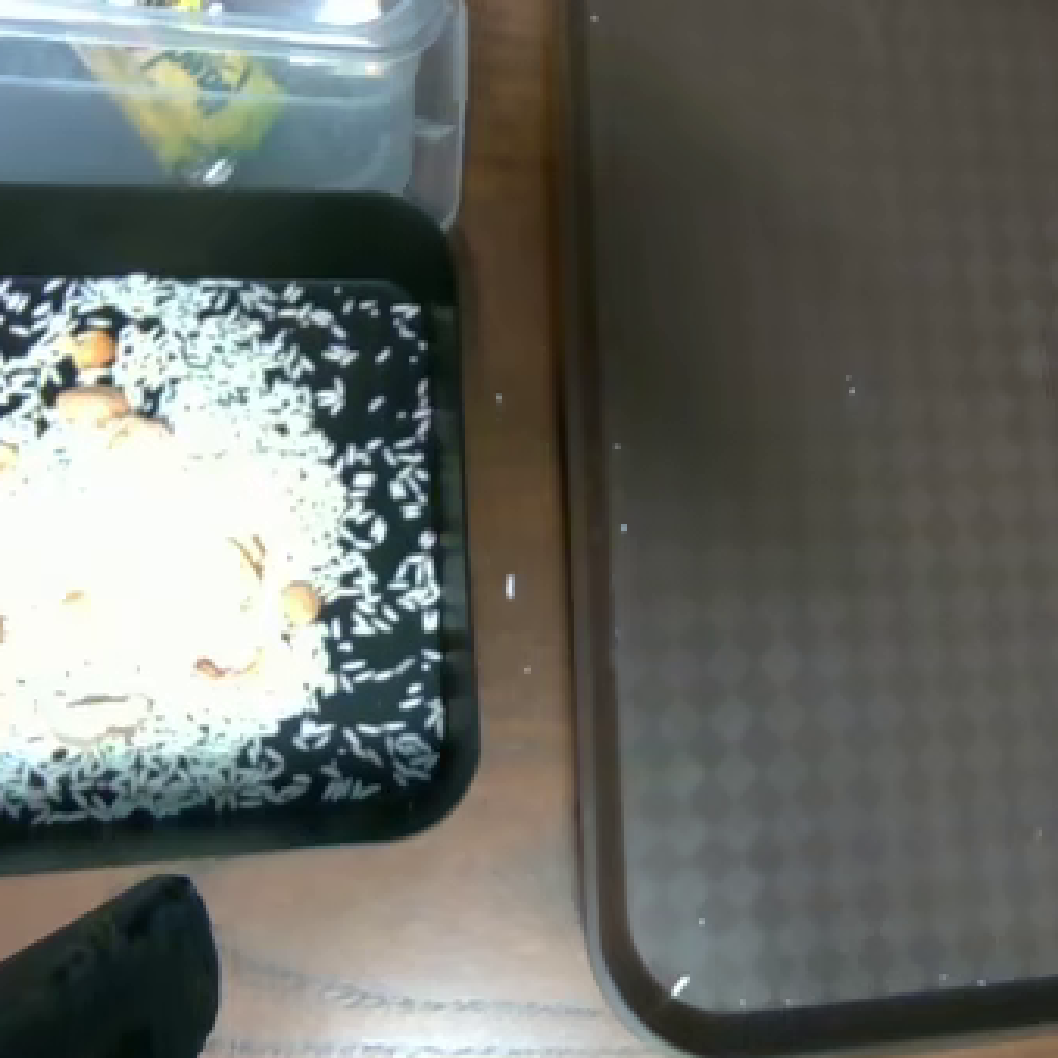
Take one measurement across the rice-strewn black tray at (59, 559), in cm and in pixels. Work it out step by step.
Real span ~ 19.2 cm
Edge pixels: (59, 188), (59, 869)
Apparent span = 869 - 188 = 681 px
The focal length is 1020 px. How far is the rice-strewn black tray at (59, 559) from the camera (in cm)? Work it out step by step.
Distance = focal length * real span / apparent span = 1020 * 19.2 / 681 = 28.8 cm
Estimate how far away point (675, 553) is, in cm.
33.5
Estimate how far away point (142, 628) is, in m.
0.298
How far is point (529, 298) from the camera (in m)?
0.339
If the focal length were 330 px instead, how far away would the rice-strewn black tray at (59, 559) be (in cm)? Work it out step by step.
Distance = focal length * real span / apparent span = 330 * 19.2 / 681 = 9.3 cm
